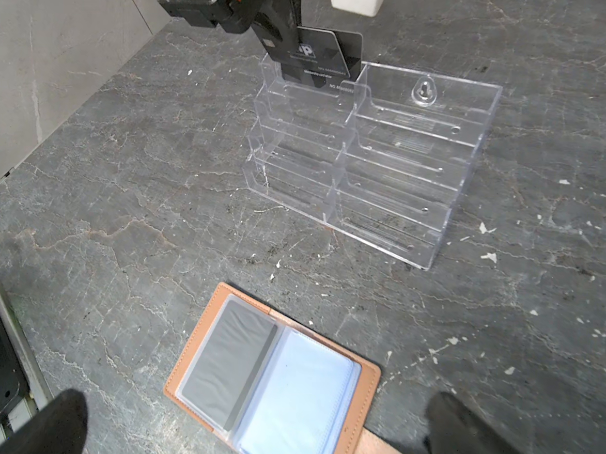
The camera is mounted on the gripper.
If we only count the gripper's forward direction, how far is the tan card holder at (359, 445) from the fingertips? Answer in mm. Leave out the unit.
89
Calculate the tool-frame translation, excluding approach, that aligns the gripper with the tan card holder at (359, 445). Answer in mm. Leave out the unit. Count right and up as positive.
(75, -169)
